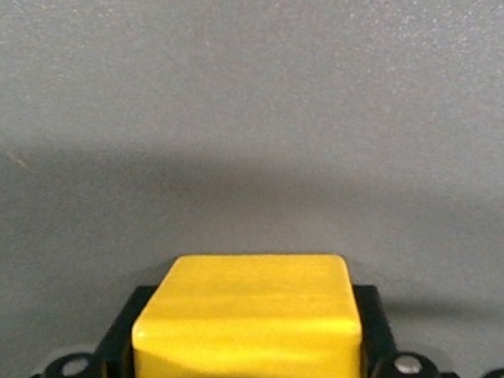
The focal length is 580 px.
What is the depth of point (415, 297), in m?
0.174
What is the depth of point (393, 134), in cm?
17.0
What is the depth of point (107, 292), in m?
0.171
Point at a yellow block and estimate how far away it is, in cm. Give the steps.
Pixel: (245, 356)
Edges: (134, 366), (362, 363)
Size in the image = √((362 − 134)² + (366 − 363)²) = 228 px
Actual size ≈ 4.8 cm
Depth = focal length × actual size / size in the image = 580 × 4.8 / 228 = 12.2 cm
